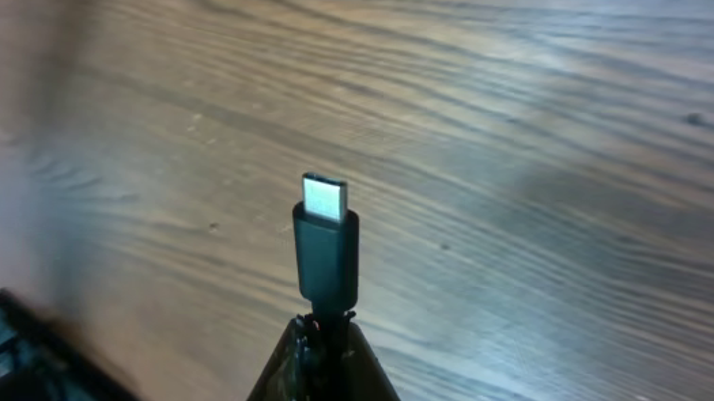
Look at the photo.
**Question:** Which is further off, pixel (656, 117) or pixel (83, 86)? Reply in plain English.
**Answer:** Pixel (83, 86) lies farther out.

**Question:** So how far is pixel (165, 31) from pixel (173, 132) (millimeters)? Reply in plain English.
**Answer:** The distance is about 68 mm.

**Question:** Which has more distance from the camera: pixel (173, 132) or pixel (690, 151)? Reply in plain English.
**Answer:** Pixel (173, 132), it's more distant.

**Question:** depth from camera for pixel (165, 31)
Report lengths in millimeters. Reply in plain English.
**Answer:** Pixel (165, 31) sits about 285 mm away.

